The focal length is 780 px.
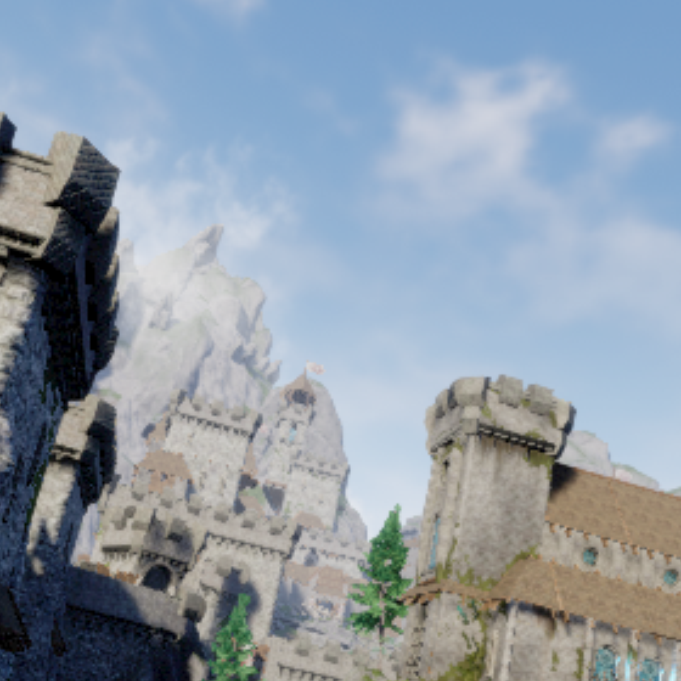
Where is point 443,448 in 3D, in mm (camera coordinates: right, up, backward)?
(7263, -7916, -55367)

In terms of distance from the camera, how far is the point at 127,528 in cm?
5933

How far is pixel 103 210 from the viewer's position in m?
20.3

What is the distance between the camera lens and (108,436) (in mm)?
37762

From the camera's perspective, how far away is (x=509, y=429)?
52.0 metres

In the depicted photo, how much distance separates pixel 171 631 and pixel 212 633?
20243mm

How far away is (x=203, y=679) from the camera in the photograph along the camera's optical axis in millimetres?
49675

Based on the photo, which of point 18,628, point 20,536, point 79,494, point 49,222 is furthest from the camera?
point 79,494

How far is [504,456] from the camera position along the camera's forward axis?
51.8 metres

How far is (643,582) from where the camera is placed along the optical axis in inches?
2001

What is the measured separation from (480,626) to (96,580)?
84.5 ft

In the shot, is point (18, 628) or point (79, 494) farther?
point (79, 494)

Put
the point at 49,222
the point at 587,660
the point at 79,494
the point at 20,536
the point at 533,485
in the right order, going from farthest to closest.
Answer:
the point at 533,485 → the point at 587,660 → the point at 79,494 → the point at 20,536 → the point at 49,222

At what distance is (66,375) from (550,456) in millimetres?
36364

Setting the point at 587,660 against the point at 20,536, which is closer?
the point at 20,536

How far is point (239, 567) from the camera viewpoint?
76130 millimetres

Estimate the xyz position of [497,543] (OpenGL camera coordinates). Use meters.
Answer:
(10.06, -13.17, -49.28)

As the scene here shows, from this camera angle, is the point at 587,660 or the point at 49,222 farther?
the point at 587,660

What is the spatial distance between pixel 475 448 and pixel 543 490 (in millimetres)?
5343

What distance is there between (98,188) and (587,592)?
39.3 metres

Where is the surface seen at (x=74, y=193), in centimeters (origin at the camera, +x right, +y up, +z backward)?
(-652, 344, -1956)

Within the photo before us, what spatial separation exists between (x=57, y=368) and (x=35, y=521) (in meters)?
15.4

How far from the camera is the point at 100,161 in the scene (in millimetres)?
20324
